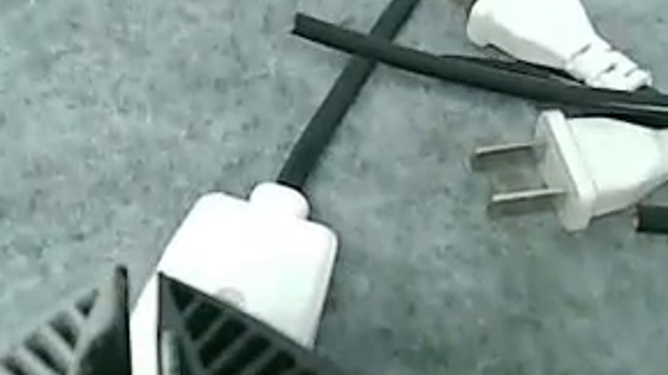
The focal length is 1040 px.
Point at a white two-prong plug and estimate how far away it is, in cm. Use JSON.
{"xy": [597, 165], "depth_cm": 20.5}
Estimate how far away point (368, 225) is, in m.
0.211
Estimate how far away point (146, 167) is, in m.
0.220
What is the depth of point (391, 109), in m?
0.228
